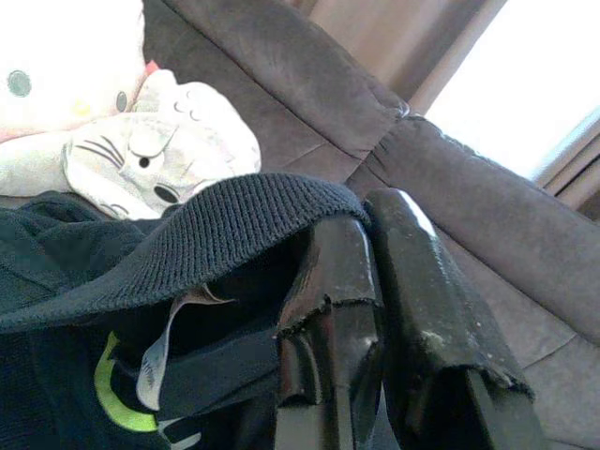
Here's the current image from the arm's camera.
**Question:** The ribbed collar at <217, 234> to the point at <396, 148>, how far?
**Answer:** About 0.920 m.

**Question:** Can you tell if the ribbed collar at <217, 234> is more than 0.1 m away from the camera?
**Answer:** No.

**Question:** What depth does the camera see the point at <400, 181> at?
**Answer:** About 0.931 m.

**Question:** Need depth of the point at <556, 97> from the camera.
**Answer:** About 0.961 m.

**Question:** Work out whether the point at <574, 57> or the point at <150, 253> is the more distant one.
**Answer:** The point at <574, 57>.

